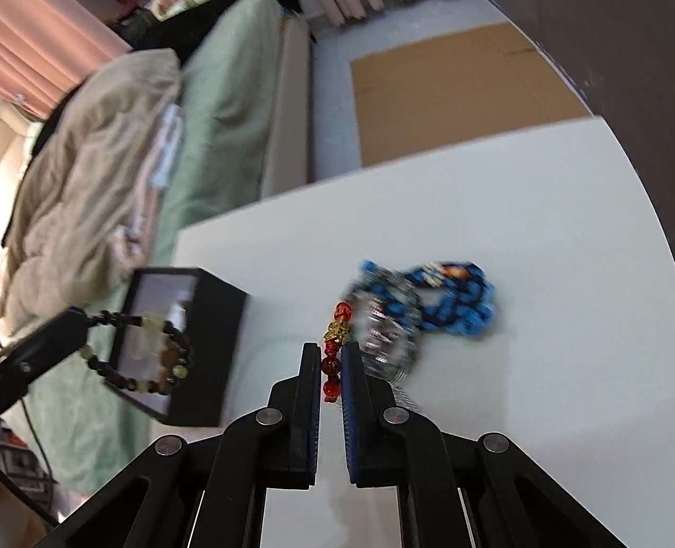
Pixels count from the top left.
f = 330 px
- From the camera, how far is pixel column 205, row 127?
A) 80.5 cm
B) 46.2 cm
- B
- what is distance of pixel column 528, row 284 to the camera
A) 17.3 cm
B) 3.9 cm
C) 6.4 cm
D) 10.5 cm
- A
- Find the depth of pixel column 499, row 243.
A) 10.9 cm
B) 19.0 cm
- B
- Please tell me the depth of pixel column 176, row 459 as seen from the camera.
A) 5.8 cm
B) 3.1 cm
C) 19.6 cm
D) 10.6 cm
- A
